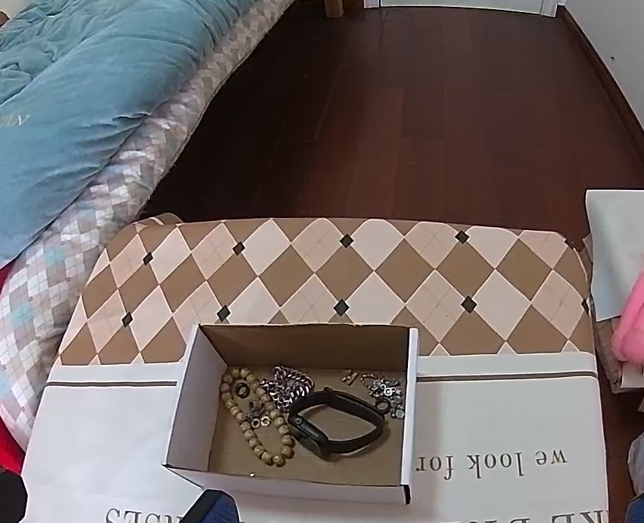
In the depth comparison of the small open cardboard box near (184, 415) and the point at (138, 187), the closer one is the small open cardboard box near (184, 415).
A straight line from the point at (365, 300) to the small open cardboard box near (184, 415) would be 20.1 cm long.
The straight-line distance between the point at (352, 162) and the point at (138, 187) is 73.2 cm.
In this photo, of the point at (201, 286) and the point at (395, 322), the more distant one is the point at (201, 286).
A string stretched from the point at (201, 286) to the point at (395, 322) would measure 21.3 cm.
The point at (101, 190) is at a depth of 64.9 cm.
